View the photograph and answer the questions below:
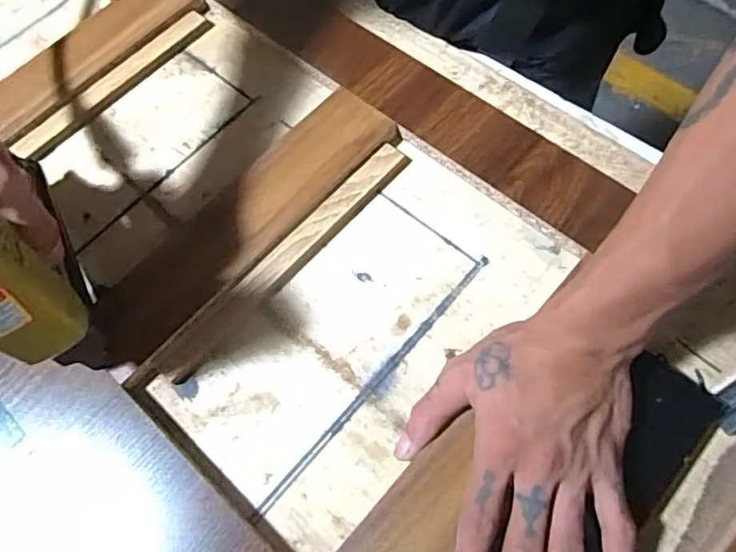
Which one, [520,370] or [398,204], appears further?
[398,204]

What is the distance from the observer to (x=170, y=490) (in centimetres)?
33.3

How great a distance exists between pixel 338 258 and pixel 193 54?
0.804ft

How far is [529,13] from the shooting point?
0.409 metres

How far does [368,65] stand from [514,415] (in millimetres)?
305

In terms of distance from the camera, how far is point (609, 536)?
29.3 centimetres

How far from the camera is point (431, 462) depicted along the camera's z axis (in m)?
0.325

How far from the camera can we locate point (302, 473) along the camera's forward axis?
1.128 ft

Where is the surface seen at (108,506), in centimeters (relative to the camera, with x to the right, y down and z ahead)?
(-15.3, 13.6, 32.9)

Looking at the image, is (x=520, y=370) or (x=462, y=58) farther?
(x=462, y=58)

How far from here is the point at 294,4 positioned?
50.8 cm

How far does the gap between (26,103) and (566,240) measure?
1.448 feet

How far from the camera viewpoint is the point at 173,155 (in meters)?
0.451

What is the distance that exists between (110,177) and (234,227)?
12.9cm

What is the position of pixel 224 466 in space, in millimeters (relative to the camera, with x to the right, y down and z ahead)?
(-90, 119, 348)

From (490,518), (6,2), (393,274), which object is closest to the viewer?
(490,518)

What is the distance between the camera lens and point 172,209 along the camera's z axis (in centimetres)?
42.7

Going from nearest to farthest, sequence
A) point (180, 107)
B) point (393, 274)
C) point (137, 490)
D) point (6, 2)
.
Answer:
point (137, 490) → point (393, 274) → point (180, 107) → point (6, 2)

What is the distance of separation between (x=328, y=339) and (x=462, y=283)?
101mm

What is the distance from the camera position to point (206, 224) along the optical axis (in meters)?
0.409

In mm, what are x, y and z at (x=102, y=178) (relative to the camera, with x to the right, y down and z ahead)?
(-214, -79, 450)

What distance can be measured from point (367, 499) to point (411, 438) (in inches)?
1.82

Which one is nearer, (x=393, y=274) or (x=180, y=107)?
(x=393, y=274)
